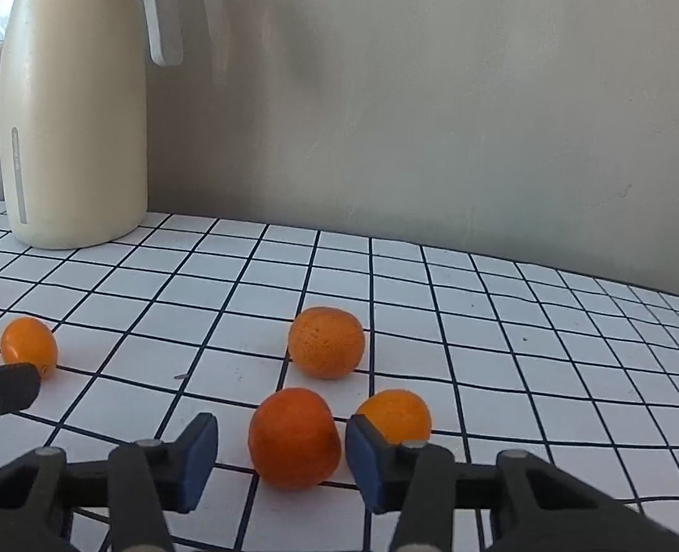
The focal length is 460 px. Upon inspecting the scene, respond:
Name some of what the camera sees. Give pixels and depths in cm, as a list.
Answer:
- deep-orange fruit [295, 438]: 14.2 cm
- paler fruit [393, 415]: 17.9 cm

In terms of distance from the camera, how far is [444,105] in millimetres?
410

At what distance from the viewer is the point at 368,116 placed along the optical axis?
16.46 inches

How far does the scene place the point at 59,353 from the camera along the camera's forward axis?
223mm

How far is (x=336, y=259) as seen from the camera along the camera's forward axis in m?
0.38

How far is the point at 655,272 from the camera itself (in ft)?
1.50

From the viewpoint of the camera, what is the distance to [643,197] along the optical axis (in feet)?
1.40

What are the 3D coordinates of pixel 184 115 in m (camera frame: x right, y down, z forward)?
(-0.147, -0.160, 0.422)

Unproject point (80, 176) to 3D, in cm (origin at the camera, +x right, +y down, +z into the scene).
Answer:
(-19.5, -8.0, 31.4)

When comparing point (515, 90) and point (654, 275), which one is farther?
point (654, 275)

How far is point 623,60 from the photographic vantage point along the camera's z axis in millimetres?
373

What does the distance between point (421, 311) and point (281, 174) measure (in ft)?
0.67

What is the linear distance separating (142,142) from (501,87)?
32.6 cm

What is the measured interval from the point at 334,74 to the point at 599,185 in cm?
28.7

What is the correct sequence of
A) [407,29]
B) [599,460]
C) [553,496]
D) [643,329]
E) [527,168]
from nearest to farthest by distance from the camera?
1. [553,496]
2. [599,460]
3. [643,329]
4. [407,29]
5. [527,168]

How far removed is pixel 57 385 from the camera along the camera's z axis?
201 millimetres

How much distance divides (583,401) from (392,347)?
125 mm

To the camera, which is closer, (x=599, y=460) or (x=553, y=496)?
(x=553, y=496)
